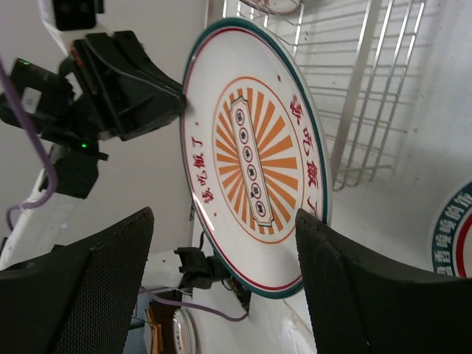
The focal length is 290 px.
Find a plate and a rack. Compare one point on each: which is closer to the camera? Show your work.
Plate: at (254, 151), depth: about 17.8 cm
Rack: at (367, 116), depth: about 36.5 cm
Depths: 17.8 < 36.5
Closer: plate
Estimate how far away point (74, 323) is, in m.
0.076
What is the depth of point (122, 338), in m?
0.108
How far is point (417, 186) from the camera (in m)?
0.310
